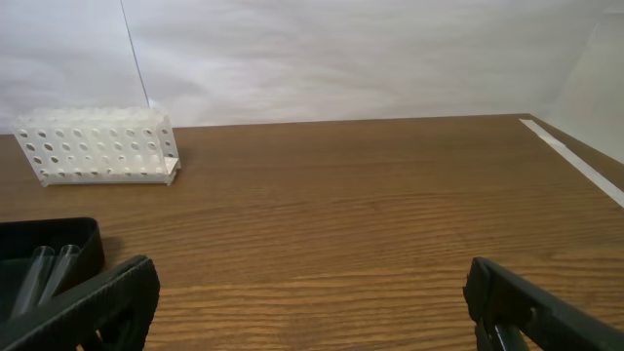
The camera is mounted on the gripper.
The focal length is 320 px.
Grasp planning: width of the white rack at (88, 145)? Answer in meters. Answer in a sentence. The white rack at (88, 145) is approximately 0.102 m in width.
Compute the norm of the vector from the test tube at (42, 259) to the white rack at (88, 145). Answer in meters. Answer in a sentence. The test tube at (42, 259) and the white rack at (88, 145) sit about 0.159 m from each other.
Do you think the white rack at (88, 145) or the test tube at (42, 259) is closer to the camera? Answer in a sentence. In the depth comparison of the white rack at (88, 145) and the test tube at (42, 259), the closer one is the test tube.
